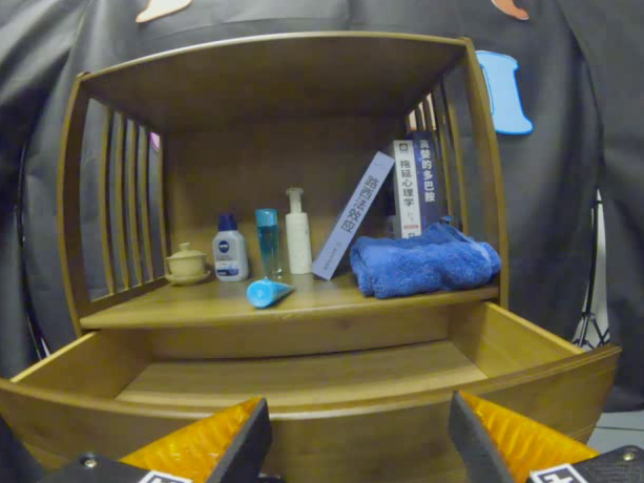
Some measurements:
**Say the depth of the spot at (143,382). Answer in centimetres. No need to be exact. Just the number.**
40

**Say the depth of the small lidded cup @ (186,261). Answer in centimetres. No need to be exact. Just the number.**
61

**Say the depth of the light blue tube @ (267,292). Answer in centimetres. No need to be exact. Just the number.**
39

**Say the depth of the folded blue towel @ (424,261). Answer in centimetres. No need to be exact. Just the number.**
37

